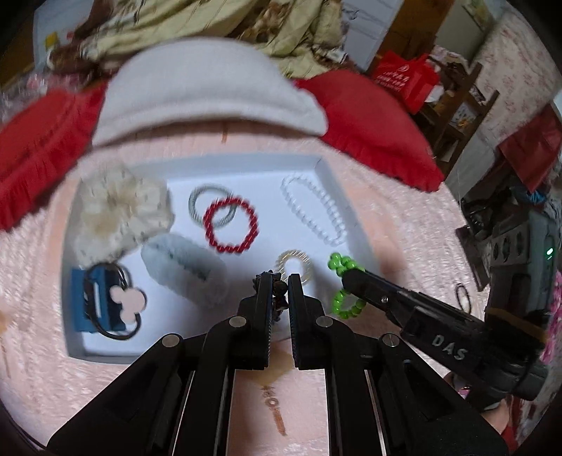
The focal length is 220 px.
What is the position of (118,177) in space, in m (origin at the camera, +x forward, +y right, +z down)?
(0.188, -0.178, -0.058)

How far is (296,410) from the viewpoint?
0.159m

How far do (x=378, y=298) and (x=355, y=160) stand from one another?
0.313 metres

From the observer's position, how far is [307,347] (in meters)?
0.071

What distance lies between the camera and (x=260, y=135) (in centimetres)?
33.6

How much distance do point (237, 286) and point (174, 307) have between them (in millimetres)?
67

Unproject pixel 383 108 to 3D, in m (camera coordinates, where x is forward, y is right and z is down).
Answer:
(0.373, 0.225, -0.260)

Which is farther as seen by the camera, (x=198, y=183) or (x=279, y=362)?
(x=198, y=183)

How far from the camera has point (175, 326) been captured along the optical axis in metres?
0.173

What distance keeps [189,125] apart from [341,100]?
0.969 ft

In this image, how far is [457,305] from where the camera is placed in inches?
10.74

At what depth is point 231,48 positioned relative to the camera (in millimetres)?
284

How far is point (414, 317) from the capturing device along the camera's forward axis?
3.52 inches

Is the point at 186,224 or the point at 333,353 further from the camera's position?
the point at 186,224

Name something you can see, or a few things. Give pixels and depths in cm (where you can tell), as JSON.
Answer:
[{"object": "clear coil hair tie", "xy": [293, 266]}, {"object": "grey ring", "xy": [206, 203]}, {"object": "pale clover charm", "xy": [132, 301], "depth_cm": 16.1}, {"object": "small black hair tie", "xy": [461, 295]}, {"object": "white pillow", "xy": [206, 91], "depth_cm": 25.0}, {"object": "dark bead bracelet", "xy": [279, 286]}]

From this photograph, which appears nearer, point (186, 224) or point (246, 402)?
point (246, 402)

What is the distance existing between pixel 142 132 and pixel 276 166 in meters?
0.230

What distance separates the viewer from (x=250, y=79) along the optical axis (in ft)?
0.878
